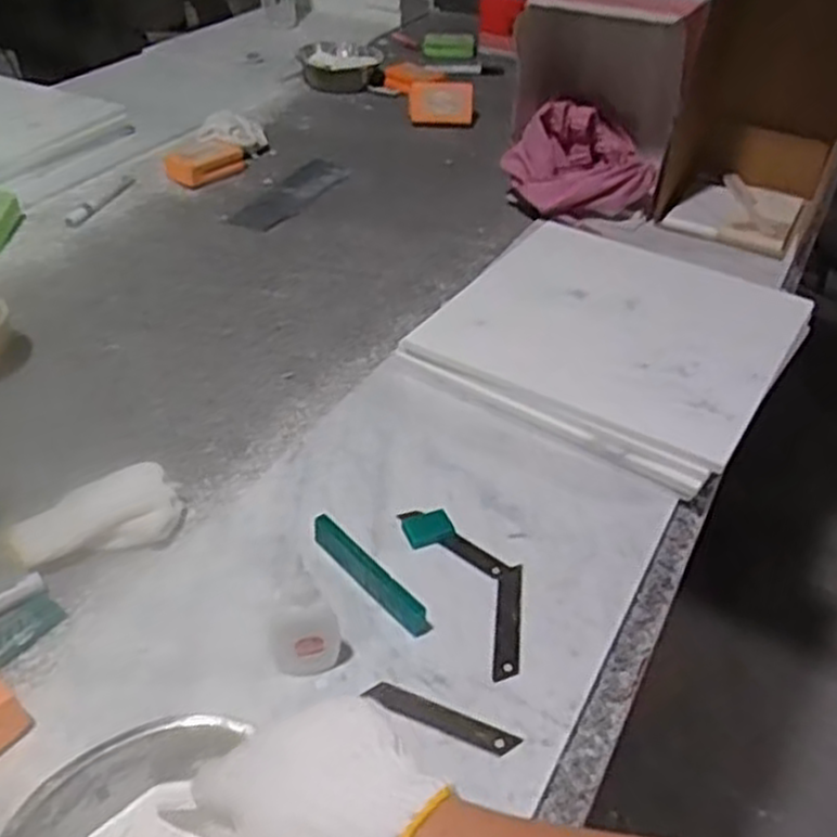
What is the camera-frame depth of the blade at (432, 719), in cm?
53.9
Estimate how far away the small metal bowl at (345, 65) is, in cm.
144.8
